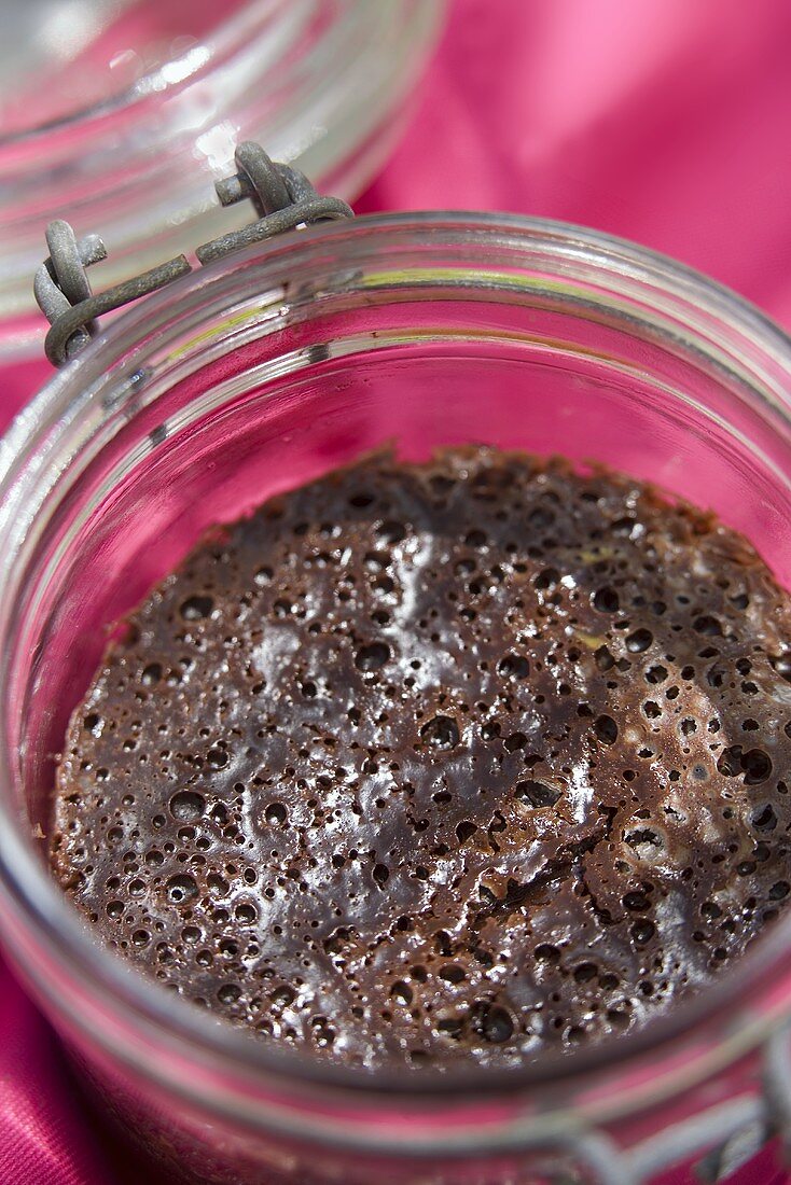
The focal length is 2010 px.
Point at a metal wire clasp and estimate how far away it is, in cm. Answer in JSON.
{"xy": [75, 253], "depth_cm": 23.5}
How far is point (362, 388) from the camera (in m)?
0.271
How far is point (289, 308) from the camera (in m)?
0.250
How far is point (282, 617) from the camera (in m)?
0.256
